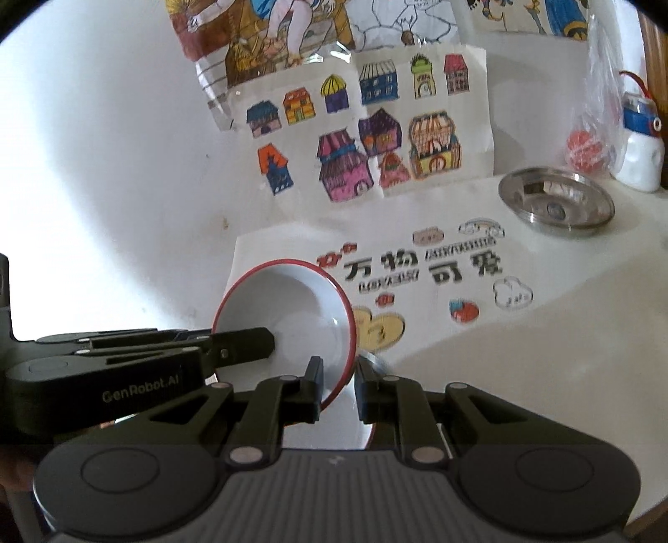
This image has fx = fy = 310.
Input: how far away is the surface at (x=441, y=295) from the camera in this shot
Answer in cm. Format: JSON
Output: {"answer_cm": 29.4}
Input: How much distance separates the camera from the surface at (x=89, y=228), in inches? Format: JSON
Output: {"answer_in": 19.0}
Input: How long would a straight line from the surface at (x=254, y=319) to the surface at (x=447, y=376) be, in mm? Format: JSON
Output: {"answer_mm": 156}
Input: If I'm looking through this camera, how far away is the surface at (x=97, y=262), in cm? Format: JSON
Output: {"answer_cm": 53.8}
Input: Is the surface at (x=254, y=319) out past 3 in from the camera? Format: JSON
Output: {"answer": true}
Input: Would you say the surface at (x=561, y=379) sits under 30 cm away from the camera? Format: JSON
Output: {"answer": true}
